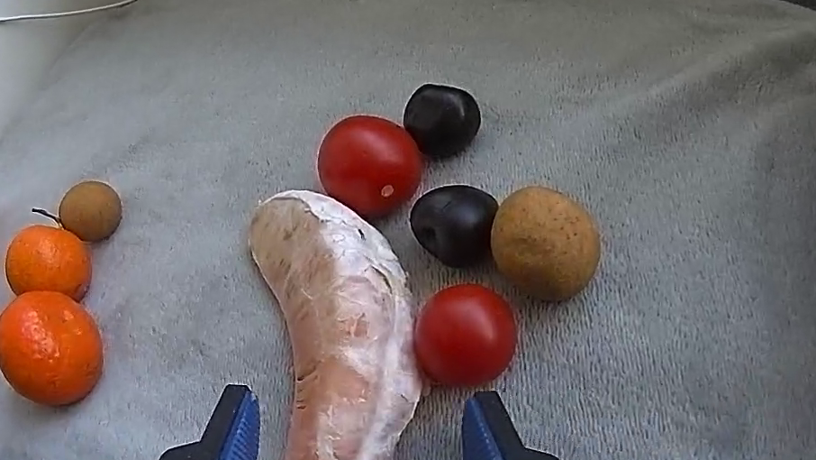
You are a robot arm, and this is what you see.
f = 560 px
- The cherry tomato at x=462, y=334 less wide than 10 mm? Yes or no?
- no
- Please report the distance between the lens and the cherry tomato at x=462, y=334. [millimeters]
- about 126 mm
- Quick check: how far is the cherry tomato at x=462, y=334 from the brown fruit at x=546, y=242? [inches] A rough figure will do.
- about 1 in
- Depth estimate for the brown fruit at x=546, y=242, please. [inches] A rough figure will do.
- about 5 in
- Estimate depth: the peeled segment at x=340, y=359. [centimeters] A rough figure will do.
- about 13 cm
